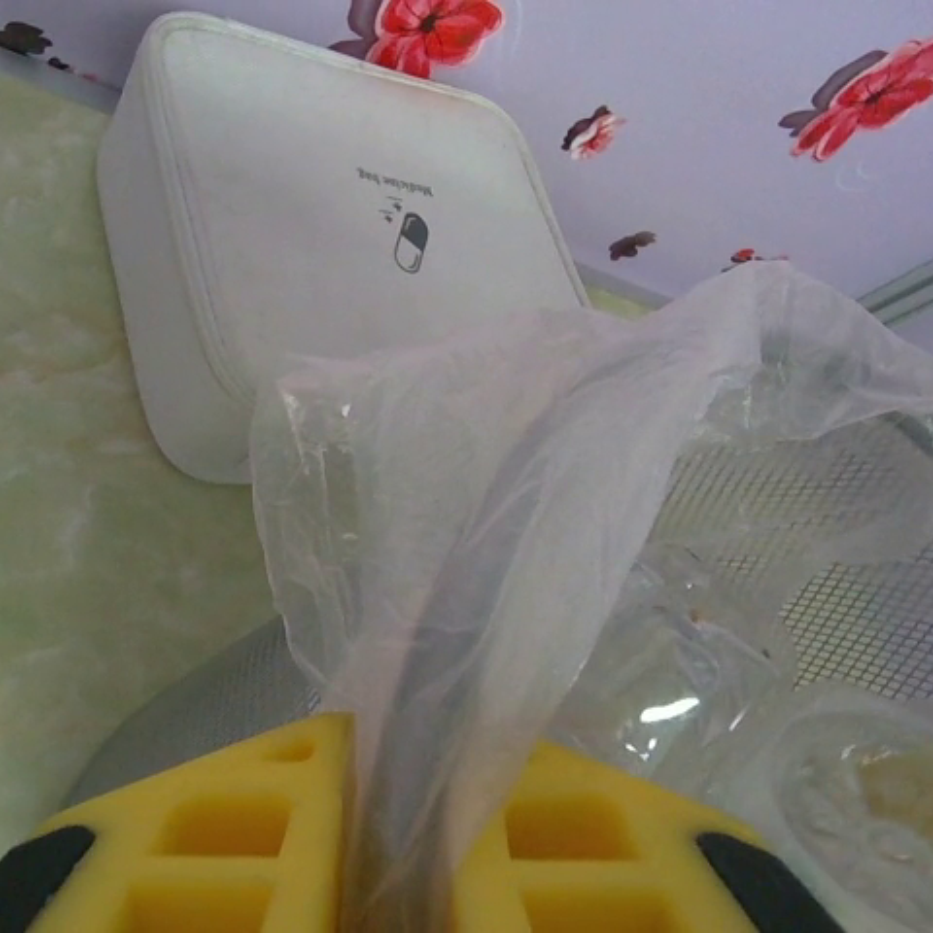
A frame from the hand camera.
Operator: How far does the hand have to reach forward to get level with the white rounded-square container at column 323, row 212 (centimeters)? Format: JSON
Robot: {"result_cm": 31.5}
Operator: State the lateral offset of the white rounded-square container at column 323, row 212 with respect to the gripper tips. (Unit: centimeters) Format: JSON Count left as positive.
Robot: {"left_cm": 3.5}
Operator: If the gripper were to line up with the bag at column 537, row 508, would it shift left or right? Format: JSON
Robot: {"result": "right"}
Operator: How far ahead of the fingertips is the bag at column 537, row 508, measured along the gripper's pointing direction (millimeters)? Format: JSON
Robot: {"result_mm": 9}
